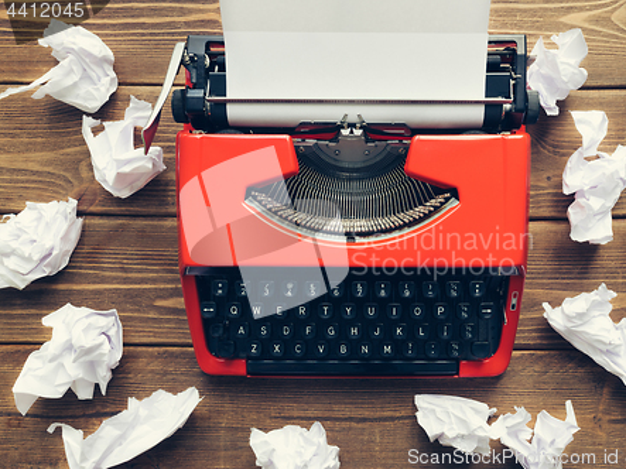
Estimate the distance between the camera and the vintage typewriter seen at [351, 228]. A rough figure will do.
460 millimetres
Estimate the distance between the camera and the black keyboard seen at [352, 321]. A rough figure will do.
499 millimetres
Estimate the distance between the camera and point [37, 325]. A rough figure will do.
546 millimetres
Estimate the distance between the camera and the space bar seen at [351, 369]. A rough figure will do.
510 millimetres
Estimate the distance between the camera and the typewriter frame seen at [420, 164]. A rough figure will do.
440 millimetres
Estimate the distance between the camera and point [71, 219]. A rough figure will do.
539 millimetres
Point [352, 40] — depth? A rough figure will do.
424 millimetres
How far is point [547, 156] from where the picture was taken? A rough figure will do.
546 millimetres
